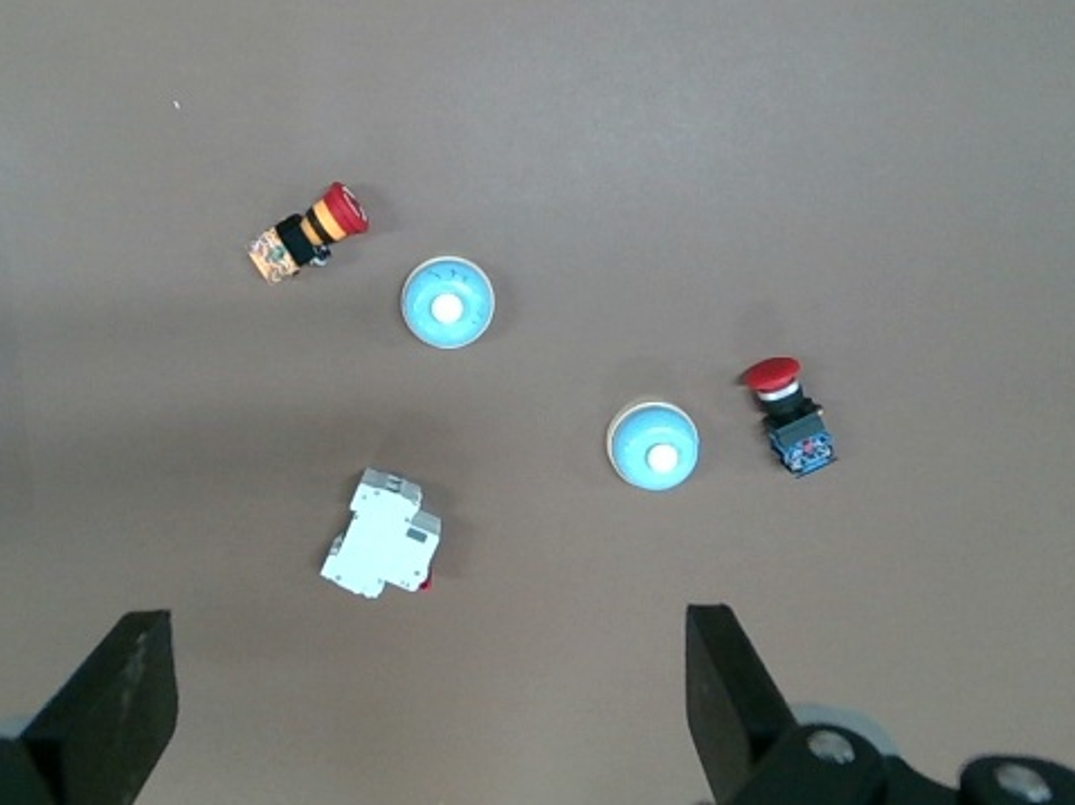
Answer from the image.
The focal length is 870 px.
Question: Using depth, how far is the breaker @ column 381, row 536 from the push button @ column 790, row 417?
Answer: 0.295 m.

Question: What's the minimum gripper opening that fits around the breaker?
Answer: 0.062 m.

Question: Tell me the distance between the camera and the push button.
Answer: 0.605 m.

